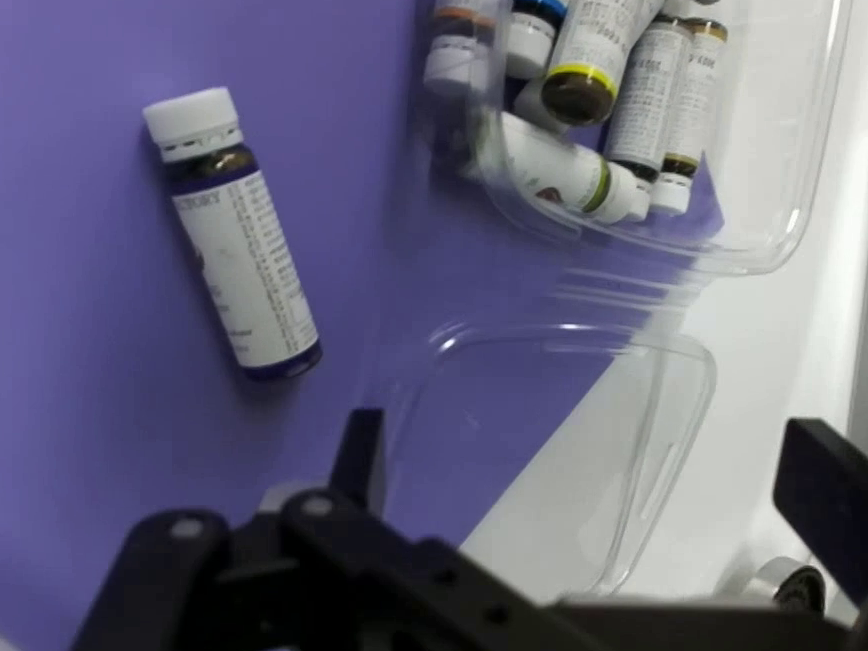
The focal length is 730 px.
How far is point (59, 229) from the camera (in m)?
0.185
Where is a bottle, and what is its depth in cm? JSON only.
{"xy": [219, 191], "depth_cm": 18.7}
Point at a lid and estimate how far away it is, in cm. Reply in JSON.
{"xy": [197, 116], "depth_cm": 18.3}
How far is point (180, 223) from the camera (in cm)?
20.4
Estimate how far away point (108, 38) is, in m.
0.185
